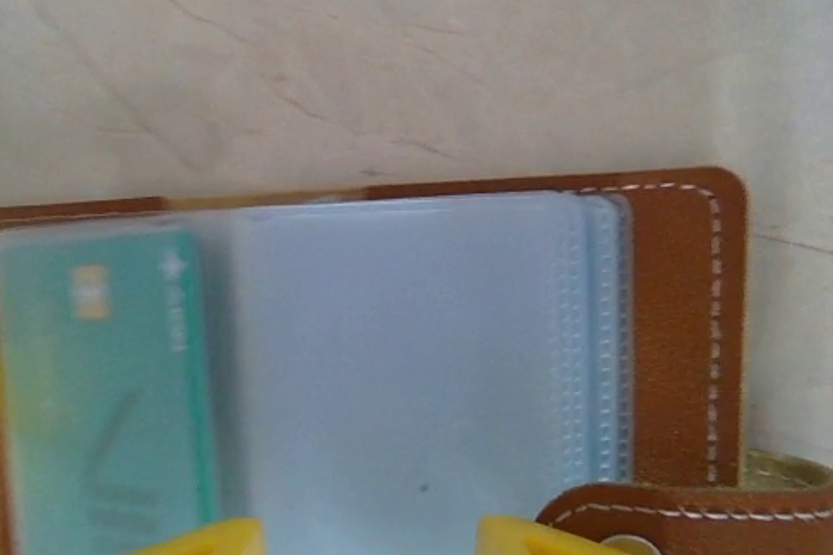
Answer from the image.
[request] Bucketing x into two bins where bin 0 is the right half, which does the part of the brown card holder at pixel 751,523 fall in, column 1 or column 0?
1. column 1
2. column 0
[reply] 2
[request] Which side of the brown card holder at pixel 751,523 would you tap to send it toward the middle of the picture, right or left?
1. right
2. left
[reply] 1
